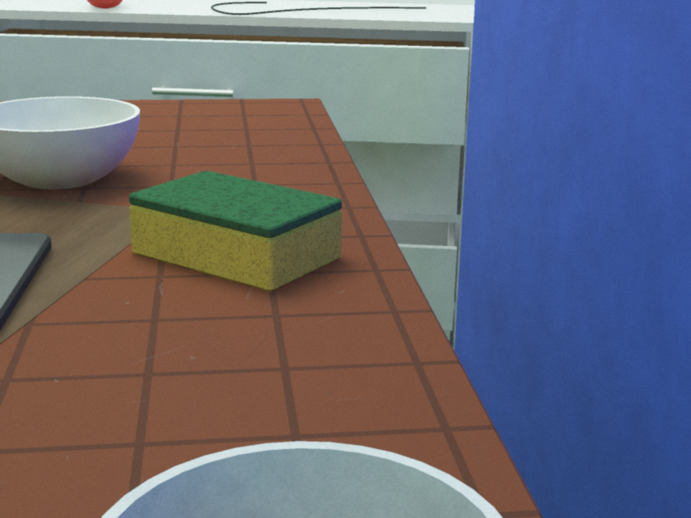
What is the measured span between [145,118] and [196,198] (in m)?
0.390

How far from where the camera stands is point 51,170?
680mm

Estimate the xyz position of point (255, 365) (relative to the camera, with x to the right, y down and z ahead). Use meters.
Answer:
(-0.040, 0.048, 0.454)

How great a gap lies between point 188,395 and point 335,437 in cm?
7.0

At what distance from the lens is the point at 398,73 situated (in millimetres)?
1492

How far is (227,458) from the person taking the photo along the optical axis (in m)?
0.225

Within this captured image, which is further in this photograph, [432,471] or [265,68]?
[265,68]

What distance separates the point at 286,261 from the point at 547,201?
349 mm

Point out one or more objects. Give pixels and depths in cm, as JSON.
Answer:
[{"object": "bowl", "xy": [64, 147], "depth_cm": 67.1}]

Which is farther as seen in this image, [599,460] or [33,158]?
[599,460]

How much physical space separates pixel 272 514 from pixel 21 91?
1.437m

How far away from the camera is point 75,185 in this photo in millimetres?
707

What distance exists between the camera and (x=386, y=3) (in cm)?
187.5

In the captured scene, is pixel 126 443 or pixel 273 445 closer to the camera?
pixel 273 445

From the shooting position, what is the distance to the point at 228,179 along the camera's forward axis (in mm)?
609

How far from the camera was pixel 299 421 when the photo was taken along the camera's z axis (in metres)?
0.407

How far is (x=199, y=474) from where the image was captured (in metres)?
0.222

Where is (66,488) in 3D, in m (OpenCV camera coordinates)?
(-0.098, 0.081, 0.359)
